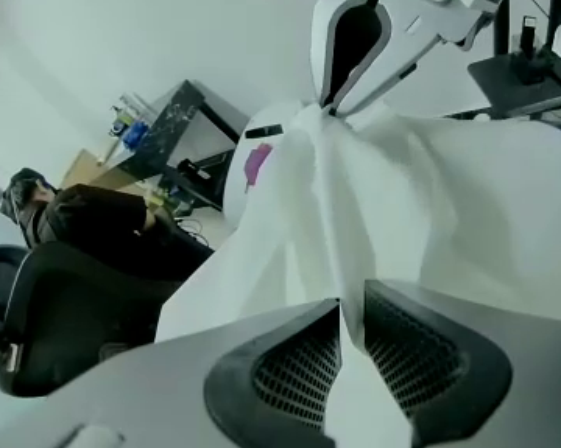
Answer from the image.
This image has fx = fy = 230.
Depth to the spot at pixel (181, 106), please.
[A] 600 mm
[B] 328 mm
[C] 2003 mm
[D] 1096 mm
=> D
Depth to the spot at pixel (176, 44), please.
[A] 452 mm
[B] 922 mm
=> B
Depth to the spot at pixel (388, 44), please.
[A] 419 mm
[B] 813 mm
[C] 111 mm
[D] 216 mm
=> C
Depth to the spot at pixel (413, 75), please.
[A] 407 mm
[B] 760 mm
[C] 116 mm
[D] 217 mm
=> B
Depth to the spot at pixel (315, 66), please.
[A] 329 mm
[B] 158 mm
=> B
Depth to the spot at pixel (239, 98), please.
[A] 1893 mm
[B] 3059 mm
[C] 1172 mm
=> C
